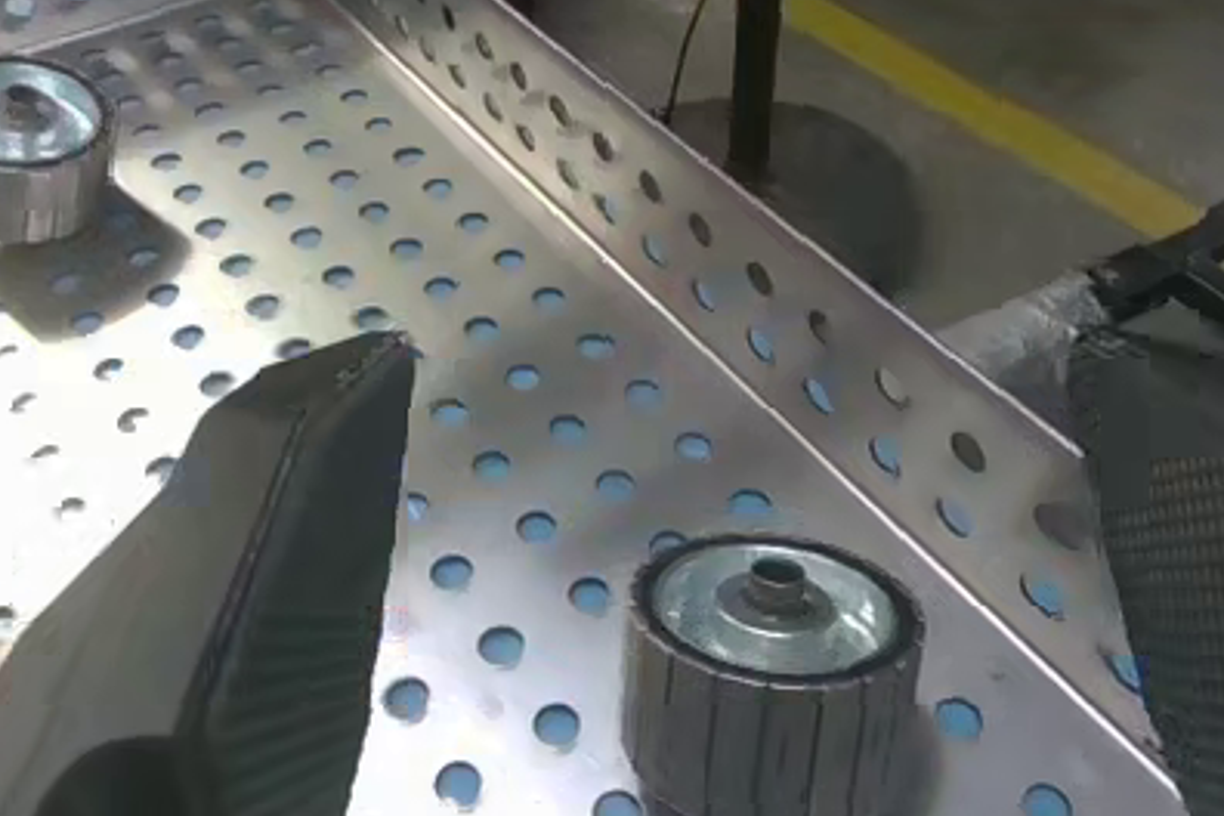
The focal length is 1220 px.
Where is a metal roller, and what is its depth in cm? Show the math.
Position in the image: (774, 647)
Edge pixels: (628, 678), (911, 702)
Apparent size = sqrt((911 - 628)^2 + (702 - 678)^2) = 284 px
Actual size: about 3.5 cm
Depth = focal length * actual size / apparent size = 1220 * 3.5 / 284 = 15.0 cm
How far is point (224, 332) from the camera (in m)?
0.224
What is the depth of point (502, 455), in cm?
20.0
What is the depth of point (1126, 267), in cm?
117.4
